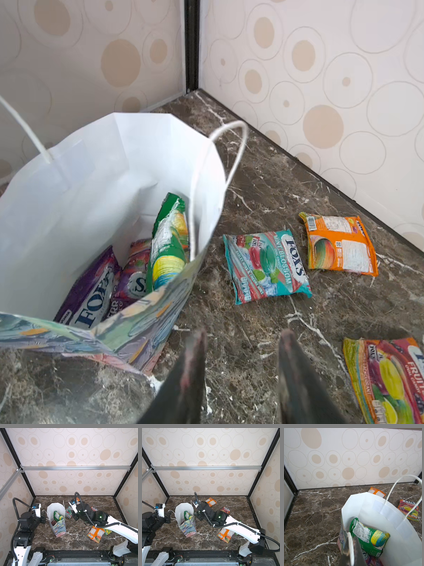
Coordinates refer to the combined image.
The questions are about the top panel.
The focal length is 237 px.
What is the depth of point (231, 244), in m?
0.465
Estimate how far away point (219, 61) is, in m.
0.682
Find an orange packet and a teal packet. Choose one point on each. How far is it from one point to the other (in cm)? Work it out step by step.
Orange packet: pixel (339, 246), depth: about 49.8 cm
Teal packet: pixel (265, 263), depth: about 44.6 cm
Gap in the image plane: about 16.3 cm
Depth gap = 49.8 - 44.6 = 5.2 cm
Straight-line distance = sqrt(gap in the image plane^2 + depth gap^2) = sqrt(16.3^2 + 5.2^2) = 17.1 cm
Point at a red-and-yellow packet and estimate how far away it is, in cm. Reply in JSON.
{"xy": [394, 382], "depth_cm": 36.4}
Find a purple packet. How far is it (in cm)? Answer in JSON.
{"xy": [94, 294], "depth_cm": 32.9}
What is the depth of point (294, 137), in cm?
66.3
